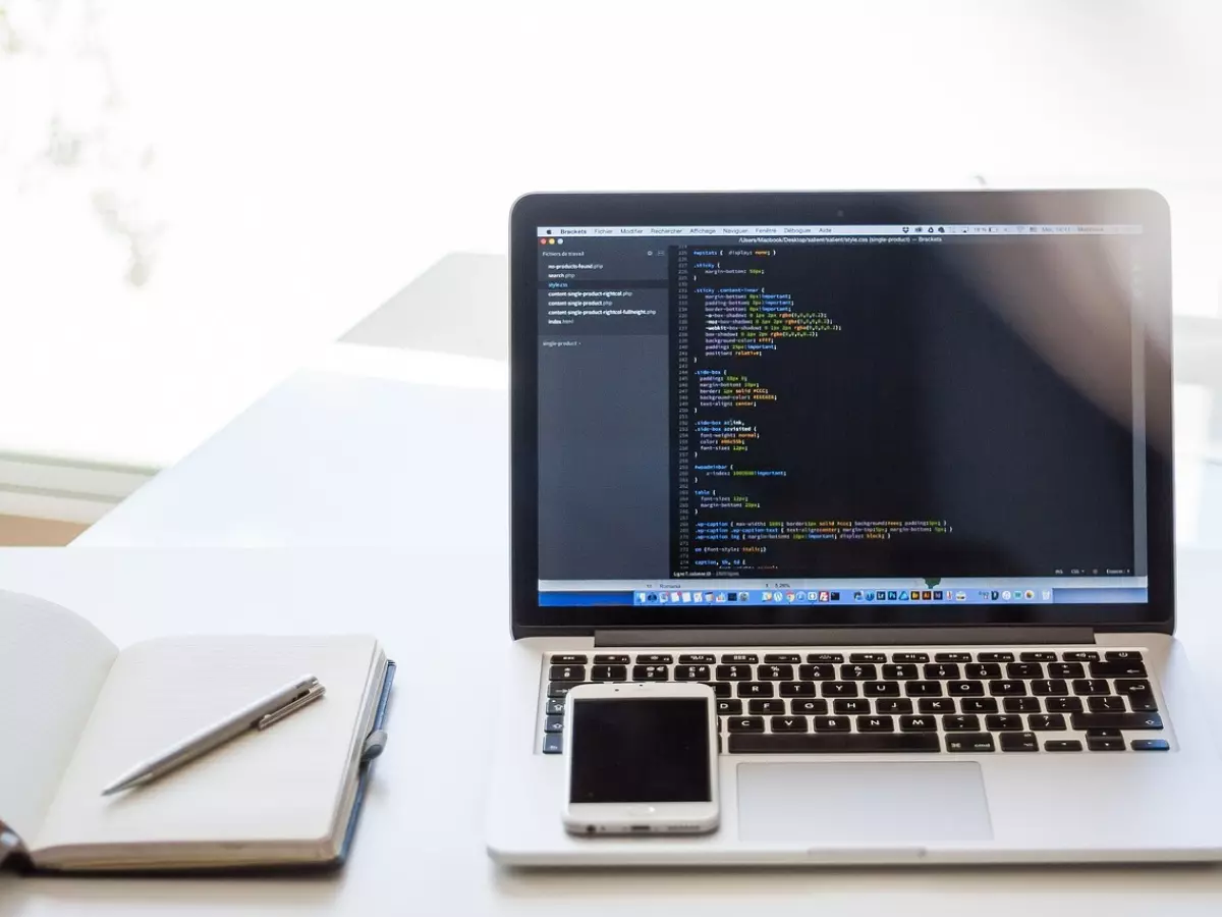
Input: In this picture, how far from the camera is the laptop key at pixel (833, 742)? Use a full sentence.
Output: The estimated depth of the laptop key at pixel (833, 742) from the camera is 762 mm.
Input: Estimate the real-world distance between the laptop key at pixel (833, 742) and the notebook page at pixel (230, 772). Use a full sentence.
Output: A straight line from the laptop key at pixel (833, 742) to the notebook page at pixel (230, 772) would be 256 mm long.
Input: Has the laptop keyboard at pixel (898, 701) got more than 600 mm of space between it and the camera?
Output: Yes
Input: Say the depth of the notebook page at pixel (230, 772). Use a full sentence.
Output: The distance between the lens and the notebook page at pixel (230, 772) is 743 mm.
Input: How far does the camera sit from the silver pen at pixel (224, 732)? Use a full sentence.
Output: The camera's distance to the silver pen at pixel (224, 732) comes out to 759 mm.
